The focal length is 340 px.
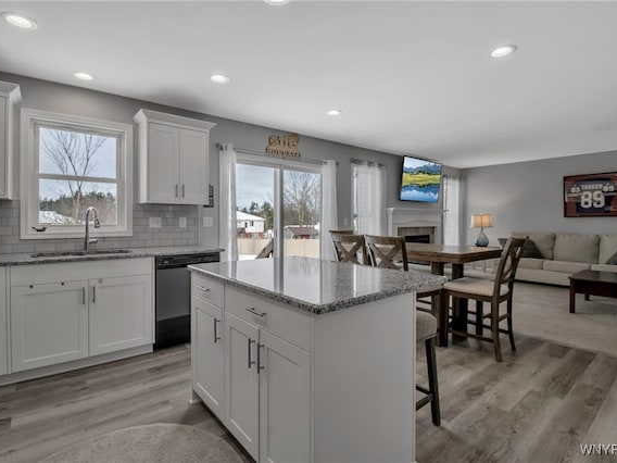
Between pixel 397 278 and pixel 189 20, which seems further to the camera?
pixel 189 20

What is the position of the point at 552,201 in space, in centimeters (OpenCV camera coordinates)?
(477, -59, 687)

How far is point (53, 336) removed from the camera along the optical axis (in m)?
2.57

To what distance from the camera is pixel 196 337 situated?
2115 mm

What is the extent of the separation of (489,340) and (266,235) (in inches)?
110

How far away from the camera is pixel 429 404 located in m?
2.22

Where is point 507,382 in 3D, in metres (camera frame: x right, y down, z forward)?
(1.44, 1.09, 2.53)

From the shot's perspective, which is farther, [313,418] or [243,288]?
[243,288]

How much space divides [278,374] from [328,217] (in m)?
3.87

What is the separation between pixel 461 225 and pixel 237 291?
24.8ft

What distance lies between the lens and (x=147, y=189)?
325cm

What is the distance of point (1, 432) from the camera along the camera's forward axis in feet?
6.18

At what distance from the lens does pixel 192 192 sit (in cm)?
354

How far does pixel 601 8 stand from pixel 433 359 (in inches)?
89.6

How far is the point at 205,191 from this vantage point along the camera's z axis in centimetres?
363

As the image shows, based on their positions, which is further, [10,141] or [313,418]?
[10,141]

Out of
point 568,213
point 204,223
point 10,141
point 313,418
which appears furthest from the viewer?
point 568,213

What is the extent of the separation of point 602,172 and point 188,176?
707 cm

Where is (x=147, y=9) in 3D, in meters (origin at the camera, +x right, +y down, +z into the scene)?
(-0.96, -1.32, 2.00)

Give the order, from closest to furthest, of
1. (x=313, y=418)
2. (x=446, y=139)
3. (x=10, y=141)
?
(x=313, y=418)
(x=10, y=141)
(x=446, y=139)

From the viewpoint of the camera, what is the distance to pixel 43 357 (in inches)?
99.7

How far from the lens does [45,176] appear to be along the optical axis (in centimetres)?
305

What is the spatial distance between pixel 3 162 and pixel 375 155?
16.3 ft
